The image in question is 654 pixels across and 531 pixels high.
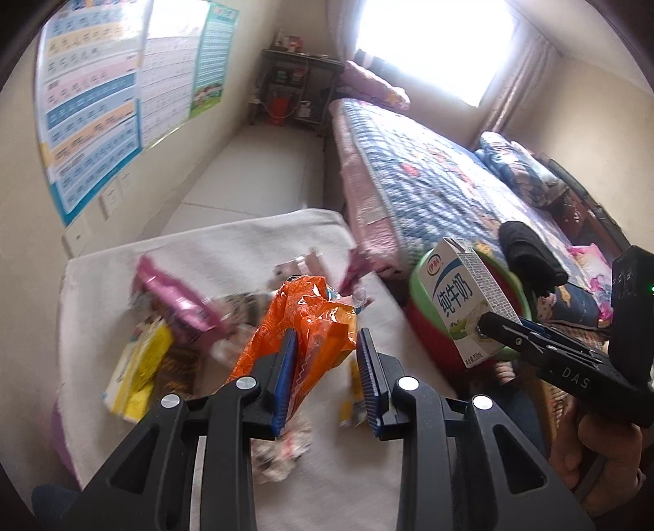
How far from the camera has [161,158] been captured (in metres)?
0.74

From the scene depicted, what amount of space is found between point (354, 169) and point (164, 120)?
0.73 m

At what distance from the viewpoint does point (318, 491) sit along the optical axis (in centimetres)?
20.2

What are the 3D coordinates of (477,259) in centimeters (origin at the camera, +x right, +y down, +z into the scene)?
(13.6, -1.4, 19.9)

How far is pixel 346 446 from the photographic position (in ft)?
0.81

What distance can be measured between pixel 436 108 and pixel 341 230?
2.50 metres

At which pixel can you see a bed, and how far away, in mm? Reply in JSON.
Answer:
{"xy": [429, 180], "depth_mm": 757}

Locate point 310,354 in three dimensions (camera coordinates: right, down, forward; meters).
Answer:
(-0.007, 0.035, 0.105)

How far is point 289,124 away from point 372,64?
102.3cm

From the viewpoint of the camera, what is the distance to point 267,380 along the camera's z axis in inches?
3.14

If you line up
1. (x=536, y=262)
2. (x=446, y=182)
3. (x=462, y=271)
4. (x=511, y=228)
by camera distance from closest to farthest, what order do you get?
(x=462, y=271)
(x=536, y=262)
(x=511, y=228)
(x=446, y=182)

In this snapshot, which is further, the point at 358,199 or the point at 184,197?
the point at 184,197

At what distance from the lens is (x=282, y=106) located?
5.998 ft

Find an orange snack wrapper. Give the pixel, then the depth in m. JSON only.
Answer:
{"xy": [305, 327], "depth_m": 0.117}

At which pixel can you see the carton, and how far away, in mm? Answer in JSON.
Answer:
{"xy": [462, 302], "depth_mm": 187}

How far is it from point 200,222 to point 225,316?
2.952 feet

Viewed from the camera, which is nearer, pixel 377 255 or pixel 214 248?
pixel 214 248

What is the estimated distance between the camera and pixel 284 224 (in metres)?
0.45

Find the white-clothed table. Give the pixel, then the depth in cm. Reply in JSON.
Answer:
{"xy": [229, 245], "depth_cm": 38.5}

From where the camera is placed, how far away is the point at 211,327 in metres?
0.26

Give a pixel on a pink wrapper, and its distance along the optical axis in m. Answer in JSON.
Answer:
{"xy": [172, 298], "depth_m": 0.248}

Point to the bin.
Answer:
[421,282]

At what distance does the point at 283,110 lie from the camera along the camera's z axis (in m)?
1.85
